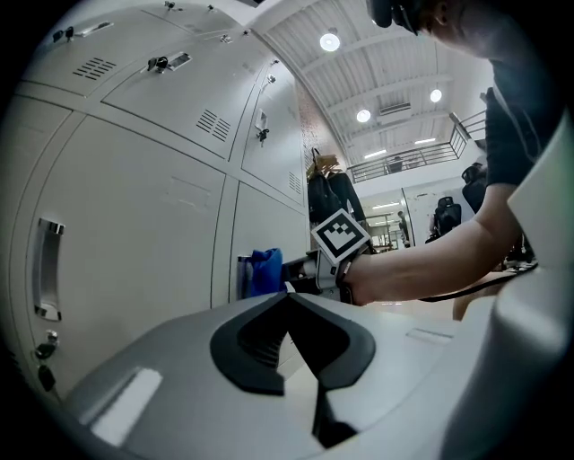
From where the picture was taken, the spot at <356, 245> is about 0.171m away.
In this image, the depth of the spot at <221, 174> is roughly 0.223m.
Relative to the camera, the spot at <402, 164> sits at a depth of 3.247m.
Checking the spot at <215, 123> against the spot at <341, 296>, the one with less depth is the spot at <341, 296>.
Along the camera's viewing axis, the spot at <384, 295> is 0.149m out.
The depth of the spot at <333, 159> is 1.265m.
